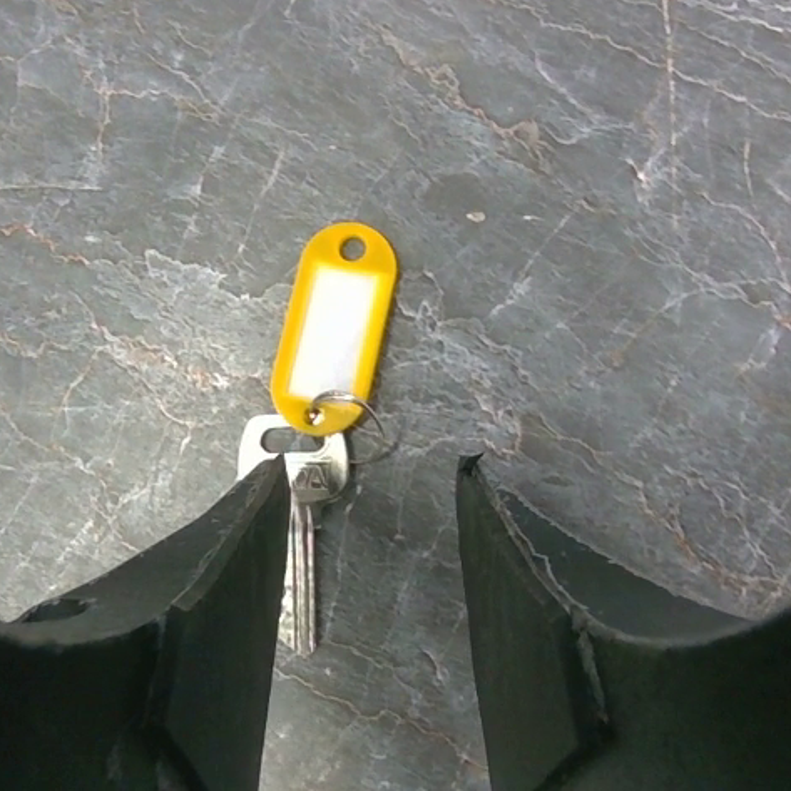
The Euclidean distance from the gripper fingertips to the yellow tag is 1.4 inches.
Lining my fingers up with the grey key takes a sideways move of 0.5 inches to the left.
